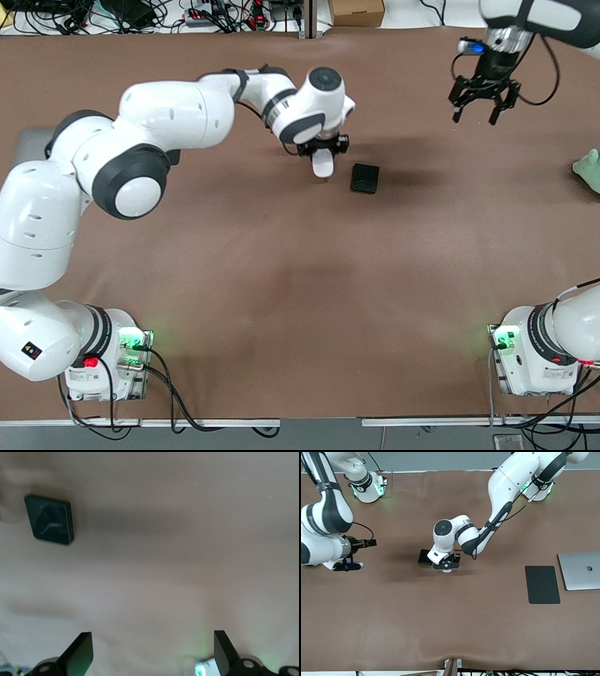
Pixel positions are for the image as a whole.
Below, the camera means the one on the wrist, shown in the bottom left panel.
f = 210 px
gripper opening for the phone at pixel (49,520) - 7.5 centimetres
